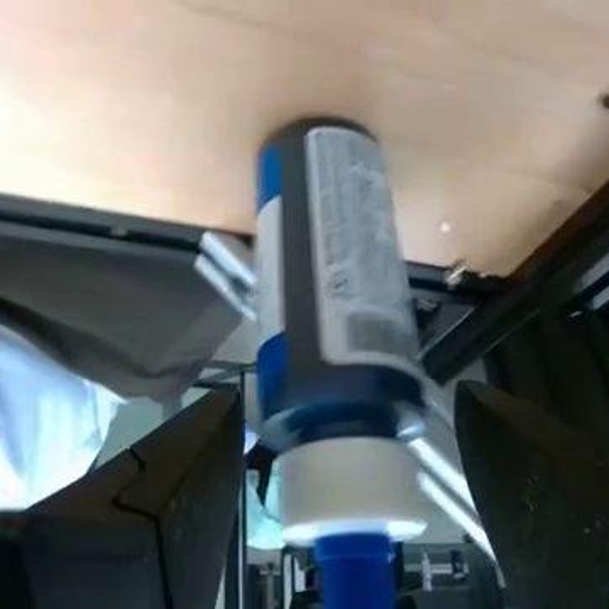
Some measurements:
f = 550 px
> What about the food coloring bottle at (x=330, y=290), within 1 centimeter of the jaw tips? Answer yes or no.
No.
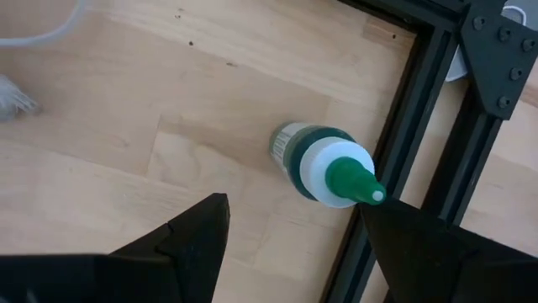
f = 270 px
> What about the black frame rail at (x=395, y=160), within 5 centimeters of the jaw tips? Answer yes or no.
No.
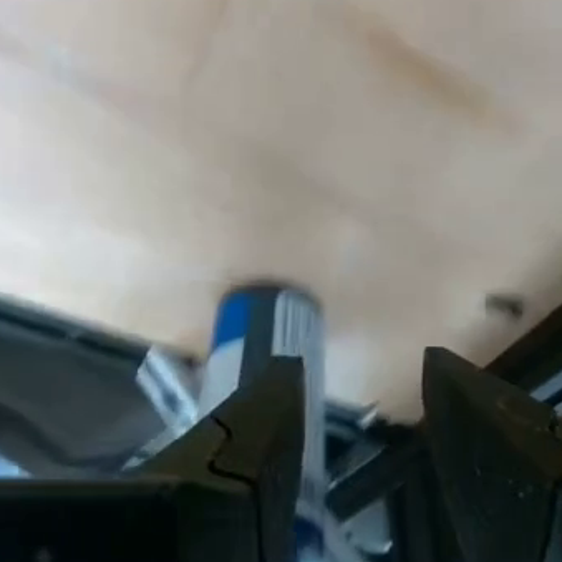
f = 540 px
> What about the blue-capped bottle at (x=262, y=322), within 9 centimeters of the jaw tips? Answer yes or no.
Yes.
